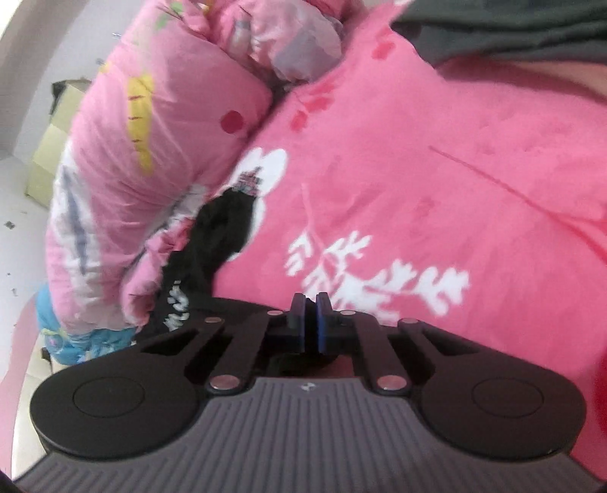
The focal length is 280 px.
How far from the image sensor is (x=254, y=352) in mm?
70

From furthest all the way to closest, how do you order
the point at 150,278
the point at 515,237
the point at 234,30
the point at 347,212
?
the point at 150,278 > the point at 234,30 > the point at 347,212 > the point at 515,237

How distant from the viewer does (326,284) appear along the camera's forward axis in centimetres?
24.1

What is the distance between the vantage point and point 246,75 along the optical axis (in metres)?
0.442

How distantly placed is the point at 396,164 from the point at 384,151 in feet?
0.100

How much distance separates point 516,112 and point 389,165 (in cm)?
13.0

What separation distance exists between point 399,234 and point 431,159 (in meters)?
0.072

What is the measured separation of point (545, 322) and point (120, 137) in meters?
0.606

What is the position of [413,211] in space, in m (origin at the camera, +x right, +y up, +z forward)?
(0.081, 0.019, 0.210)

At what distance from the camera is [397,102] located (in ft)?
0.951

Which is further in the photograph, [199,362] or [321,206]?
[321,206]

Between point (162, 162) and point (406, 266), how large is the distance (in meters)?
0.451

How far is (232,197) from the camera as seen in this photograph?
0.463 m

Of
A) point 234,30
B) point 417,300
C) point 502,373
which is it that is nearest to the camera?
point 502,373

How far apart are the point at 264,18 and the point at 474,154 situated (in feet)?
1.288

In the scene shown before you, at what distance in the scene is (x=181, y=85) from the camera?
0.399 meters

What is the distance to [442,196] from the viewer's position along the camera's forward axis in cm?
19.4

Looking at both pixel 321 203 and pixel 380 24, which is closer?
pixel 321 203

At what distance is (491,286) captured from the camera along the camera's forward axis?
137 mm

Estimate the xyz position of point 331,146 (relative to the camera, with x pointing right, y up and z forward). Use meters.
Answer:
(0.029, 0.115, 0.354)

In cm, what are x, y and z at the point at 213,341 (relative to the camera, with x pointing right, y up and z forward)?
(-2.8, -3.1, 7.6)

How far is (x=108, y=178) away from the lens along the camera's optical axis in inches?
17.57
